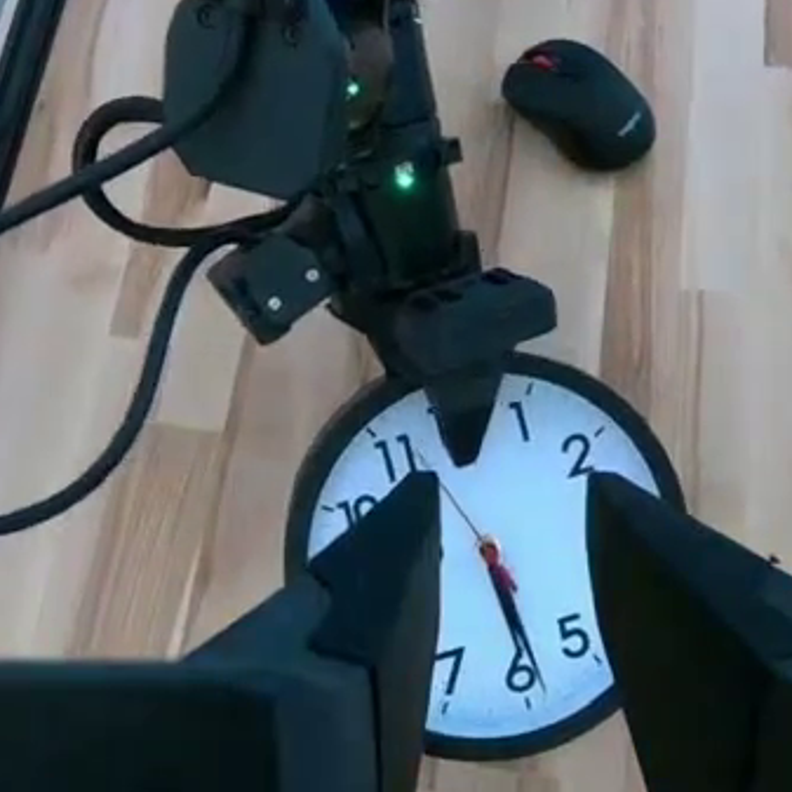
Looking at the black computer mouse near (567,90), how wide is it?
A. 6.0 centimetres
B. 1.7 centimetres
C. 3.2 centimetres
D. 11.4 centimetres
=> A.
